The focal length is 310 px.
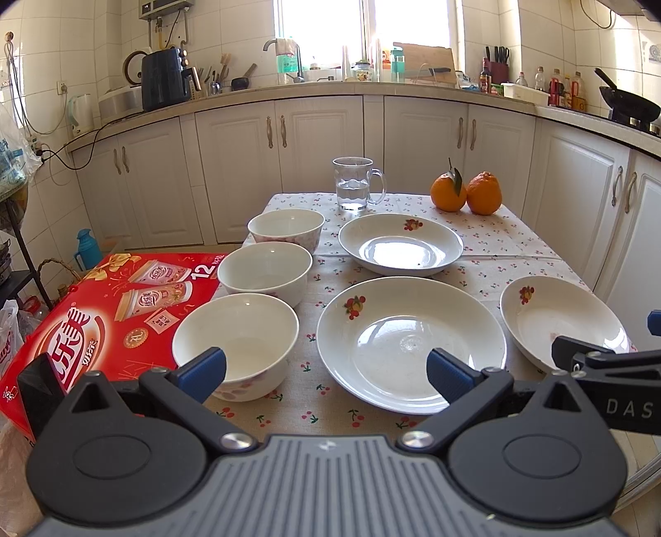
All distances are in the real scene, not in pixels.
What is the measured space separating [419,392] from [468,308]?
0.116 meters

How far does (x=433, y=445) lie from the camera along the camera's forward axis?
5.7 centimetres

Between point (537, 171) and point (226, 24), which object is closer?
point (537, 171)

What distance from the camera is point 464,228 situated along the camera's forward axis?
0.541 metres

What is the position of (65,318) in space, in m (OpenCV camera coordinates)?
(-0.446, 0.070, 0.379)

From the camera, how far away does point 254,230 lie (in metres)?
0.441

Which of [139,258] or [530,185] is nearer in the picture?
[139,258]

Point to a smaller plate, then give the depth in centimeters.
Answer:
(400,243), 48.1 centimeters

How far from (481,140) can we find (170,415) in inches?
58.62

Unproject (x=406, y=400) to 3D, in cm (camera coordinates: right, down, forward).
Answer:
(6.7, 10.3, 24.0)

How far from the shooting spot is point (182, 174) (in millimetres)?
1323

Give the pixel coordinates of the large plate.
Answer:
(409, 343)

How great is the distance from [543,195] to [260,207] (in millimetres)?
1355

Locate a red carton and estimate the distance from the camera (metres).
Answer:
(103, 314), 0.398 metres

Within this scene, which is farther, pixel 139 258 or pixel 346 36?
pixel 346 36

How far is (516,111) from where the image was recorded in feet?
3.469

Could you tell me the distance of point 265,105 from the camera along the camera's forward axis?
45.15 inches

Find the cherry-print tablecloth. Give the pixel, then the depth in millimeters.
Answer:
[512,244], 486 millimeters

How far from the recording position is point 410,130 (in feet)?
3.900

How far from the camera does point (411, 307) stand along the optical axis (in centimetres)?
34.0

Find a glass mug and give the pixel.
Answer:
(355, 184)

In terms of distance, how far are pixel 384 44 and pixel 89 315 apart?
1.853 meters
